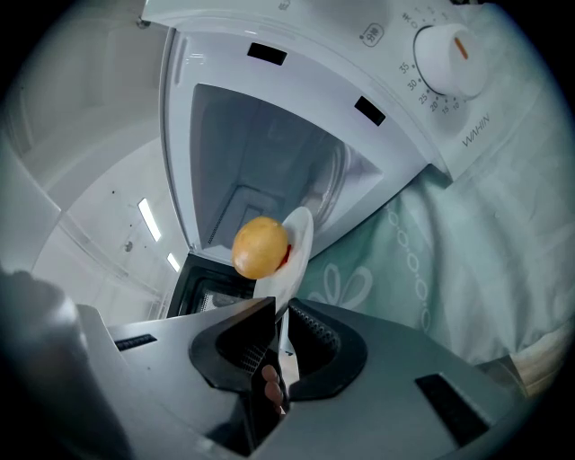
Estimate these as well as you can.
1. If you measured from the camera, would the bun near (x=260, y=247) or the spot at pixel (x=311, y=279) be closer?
The bun near (x=260, y=247)
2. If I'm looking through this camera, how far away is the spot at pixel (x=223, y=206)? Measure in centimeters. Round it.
About 33 centimeters
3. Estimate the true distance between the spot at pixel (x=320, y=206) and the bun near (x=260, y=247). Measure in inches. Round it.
About 4 inches
